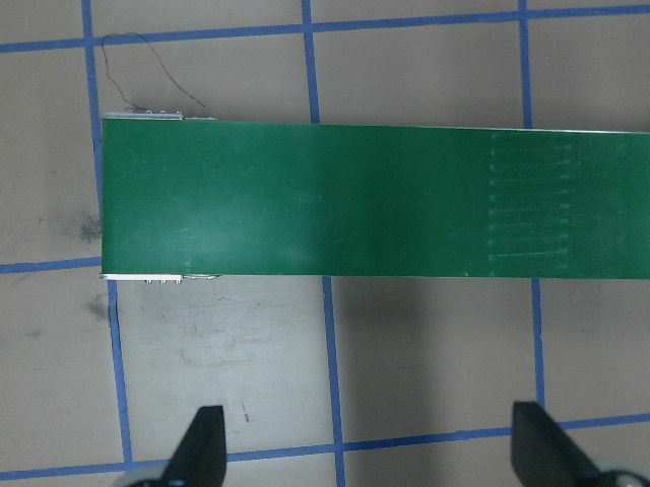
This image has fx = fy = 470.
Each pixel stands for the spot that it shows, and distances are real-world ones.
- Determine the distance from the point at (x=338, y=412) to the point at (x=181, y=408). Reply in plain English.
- It comes to 0.181 m.
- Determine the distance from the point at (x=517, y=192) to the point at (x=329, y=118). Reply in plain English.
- It comes to 0.218 m.
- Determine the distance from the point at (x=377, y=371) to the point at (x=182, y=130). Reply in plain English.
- It comes to 0.339 m.
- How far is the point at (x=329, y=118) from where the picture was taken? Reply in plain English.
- Somewhere near 0.534 m.
